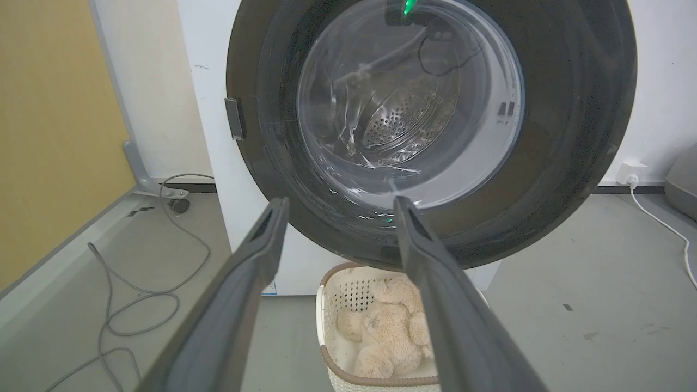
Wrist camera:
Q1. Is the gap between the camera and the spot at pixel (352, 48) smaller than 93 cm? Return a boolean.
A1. true

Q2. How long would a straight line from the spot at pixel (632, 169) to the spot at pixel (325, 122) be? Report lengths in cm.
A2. 142

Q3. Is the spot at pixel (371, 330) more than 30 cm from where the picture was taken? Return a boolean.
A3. true

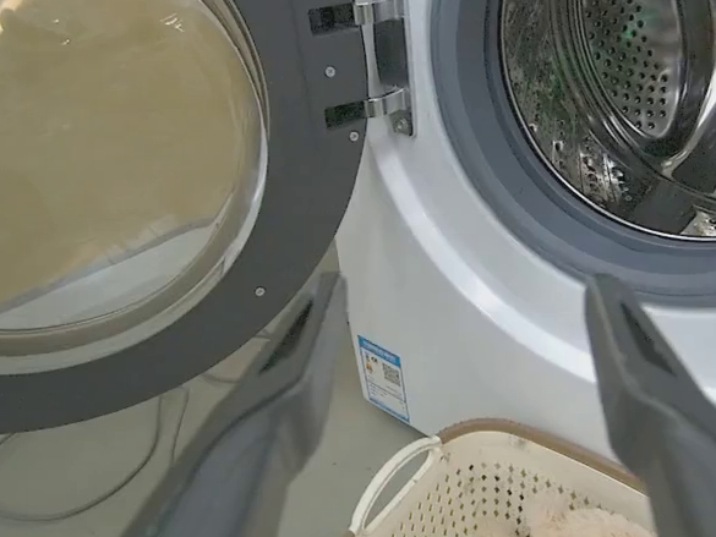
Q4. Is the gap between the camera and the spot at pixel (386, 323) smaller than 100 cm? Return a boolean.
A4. true

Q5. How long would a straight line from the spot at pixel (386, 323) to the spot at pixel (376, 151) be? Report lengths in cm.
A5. 21

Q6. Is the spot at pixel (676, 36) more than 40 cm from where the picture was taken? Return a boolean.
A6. true

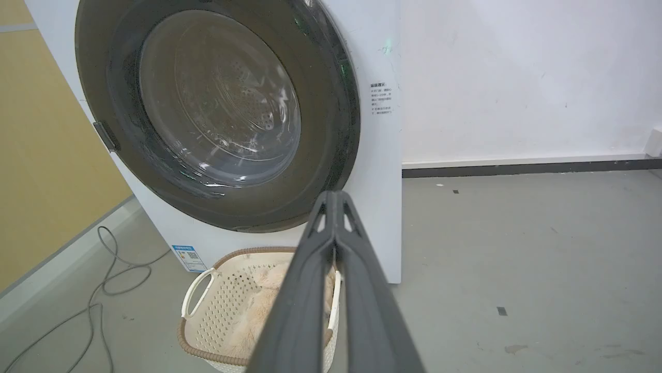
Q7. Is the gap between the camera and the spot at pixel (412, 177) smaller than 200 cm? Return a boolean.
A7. true

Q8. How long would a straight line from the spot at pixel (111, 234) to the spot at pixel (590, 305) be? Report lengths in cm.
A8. 157

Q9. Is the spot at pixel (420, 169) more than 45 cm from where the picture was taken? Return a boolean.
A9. true

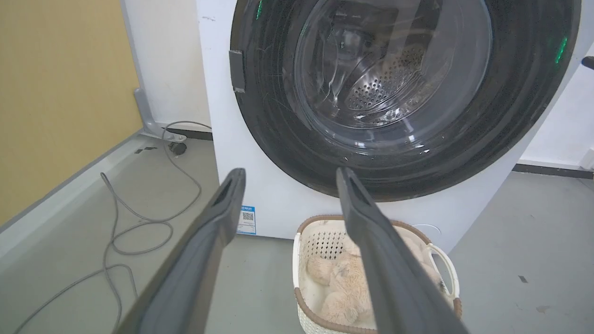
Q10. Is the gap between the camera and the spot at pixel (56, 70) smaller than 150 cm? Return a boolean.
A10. true

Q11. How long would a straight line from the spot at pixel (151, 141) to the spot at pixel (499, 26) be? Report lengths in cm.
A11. 124

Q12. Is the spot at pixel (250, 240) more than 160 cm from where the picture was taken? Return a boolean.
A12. false

